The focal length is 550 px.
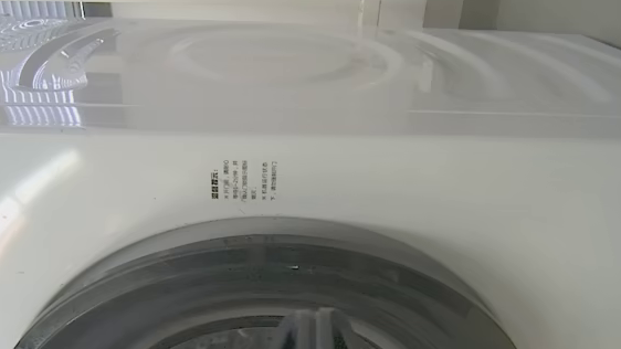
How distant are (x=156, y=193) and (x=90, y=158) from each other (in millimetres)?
47

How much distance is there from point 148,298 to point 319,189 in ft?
0.447

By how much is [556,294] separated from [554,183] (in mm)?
98

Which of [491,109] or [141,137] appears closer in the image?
[141,137]

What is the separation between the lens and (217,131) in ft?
1.144

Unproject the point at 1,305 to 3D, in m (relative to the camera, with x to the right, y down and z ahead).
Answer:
(-0.234, 0.099, 0.392)

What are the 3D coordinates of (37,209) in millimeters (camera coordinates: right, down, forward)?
(-185, 24, 360)

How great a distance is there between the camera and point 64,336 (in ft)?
1.183

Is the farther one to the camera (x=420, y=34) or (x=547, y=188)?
(x=420, y=34)

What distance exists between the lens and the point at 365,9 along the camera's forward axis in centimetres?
108.1

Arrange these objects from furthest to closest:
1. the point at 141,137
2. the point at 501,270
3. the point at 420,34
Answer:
the point at 420,34, the point at 501,270, the point at 141,137

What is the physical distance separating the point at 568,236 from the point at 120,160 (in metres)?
0.318

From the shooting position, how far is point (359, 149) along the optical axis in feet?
1.166

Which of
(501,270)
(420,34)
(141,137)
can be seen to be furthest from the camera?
(420,34)

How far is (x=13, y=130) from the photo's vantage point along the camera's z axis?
0.341 m

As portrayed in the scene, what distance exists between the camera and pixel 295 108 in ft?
1.280

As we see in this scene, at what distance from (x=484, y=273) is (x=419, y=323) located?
71mm

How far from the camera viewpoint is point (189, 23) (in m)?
0.675

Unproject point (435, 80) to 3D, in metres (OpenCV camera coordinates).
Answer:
(0.108, -0.079, 0.472)

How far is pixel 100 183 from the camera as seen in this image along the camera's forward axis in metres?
0.354

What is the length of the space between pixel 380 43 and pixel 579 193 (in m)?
0.292

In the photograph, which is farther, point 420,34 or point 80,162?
point 420,34

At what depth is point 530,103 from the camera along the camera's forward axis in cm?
42.1
